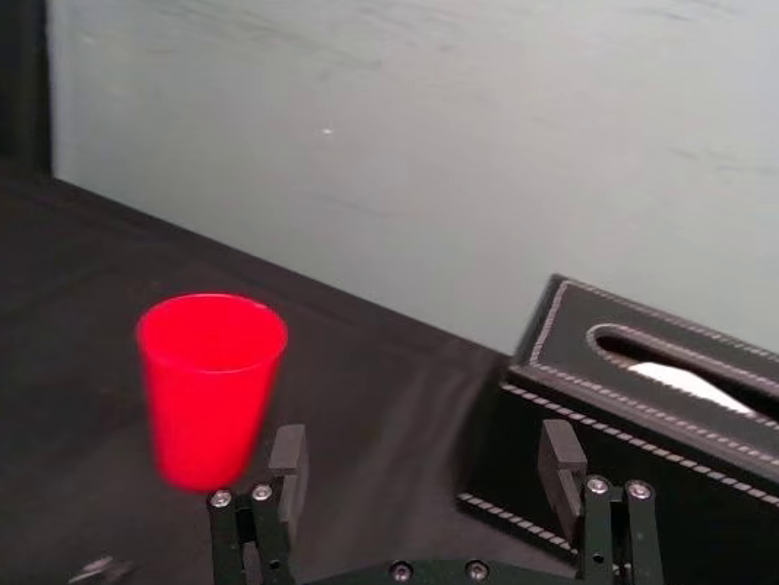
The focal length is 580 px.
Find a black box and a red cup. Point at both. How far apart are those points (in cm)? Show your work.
Black box: pixel (674, 446), depth ≈ 24.2 cm
Red cup: pixel (211, 388), depth ≈ 24.1 cm
Gap across the image ≈ 19.7 cm
Depth gap = 24.2 - 24.1 = 0.1 cm
Total distance = √(gap across the image² + depth gap²) = √(19.7² + 0.1²) = 19.7 cm
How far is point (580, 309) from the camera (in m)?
0.33
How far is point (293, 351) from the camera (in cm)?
39.8
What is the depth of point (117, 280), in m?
0.43
